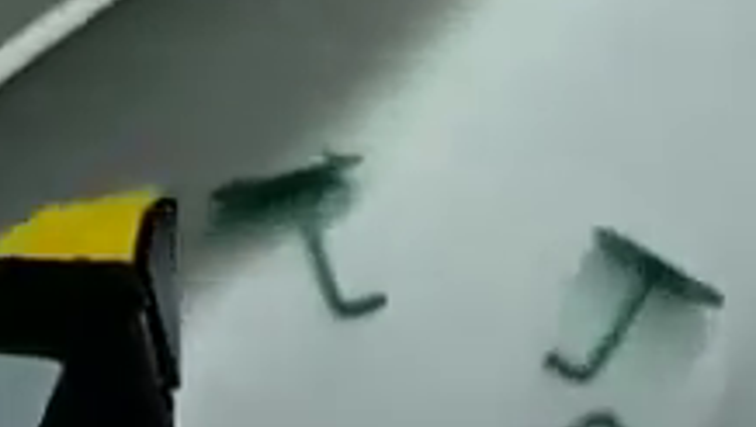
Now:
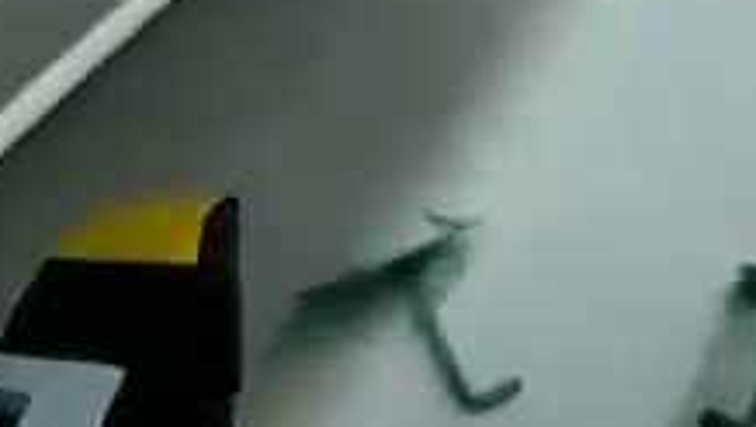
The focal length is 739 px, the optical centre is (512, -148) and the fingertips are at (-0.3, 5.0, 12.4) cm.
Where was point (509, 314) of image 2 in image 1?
[386, 244]
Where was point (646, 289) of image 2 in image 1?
[518, 247]
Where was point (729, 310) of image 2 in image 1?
[584, 268]
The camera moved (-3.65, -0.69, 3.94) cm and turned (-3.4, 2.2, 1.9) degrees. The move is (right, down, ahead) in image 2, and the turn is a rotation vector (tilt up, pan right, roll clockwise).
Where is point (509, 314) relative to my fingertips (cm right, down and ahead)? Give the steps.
Same point in image 1: (386, 244)
Lens distortion: too large to triangulate
Depth ~ 14.5 cm
Right of the camera ~ -0.1 cm
Down from the camera ~ 10.5 cm
From the fingertips = (right, down, depth) - fingertips = (-0.1, 10.5, 14.5) - (-0.3, 5.0, 12.4) = (0.2, 5.5, 2.1) cm
Between the fingers? no
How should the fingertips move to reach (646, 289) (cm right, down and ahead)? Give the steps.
Same point in image 1: (518, 247)
Lens distortion: too large to triangulate
Depth ~ 15.6 cm
Right of the camera ~ 3.3 cm
Down from the camera ~ 10.7 cm
From the fingertips = (right, down, depth) - fingertips = (3.3, 10.7, 15.6) - (-0.3, 5.0, 12.4) = (3.6, 5.7, 3.2) cm
Between the fingers? no
